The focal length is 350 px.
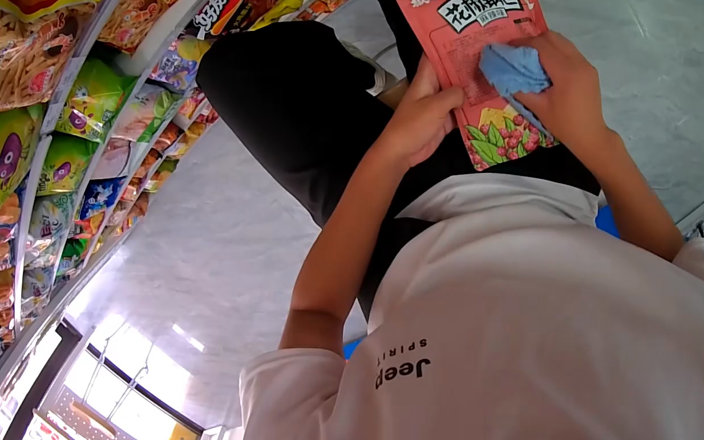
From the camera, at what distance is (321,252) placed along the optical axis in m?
0.41

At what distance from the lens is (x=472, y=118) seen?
1.215ft

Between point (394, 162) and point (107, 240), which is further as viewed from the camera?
point (107, 240)

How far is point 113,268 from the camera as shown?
64.08 inches

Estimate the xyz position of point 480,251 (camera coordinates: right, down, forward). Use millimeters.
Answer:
(121, 29, 314)

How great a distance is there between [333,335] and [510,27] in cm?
41.7

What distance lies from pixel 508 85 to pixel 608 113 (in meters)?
1.05

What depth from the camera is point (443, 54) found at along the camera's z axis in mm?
350

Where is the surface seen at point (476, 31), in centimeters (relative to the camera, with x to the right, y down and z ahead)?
(13.1, -20.9, 32.7)

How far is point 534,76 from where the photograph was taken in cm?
28.5

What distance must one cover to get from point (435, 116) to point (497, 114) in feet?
0.25

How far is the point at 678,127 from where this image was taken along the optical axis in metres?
0.98

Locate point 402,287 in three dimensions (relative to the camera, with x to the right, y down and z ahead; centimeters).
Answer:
(5.1, 7.0, 35.3)

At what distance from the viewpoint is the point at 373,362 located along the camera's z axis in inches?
10.72

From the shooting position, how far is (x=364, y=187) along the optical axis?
38.0 cm

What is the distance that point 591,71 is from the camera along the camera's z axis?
0.27 meters

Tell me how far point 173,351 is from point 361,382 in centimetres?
225.5

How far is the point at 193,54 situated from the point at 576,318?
2.393 feet

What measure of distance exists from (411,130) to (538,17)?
0.720ft
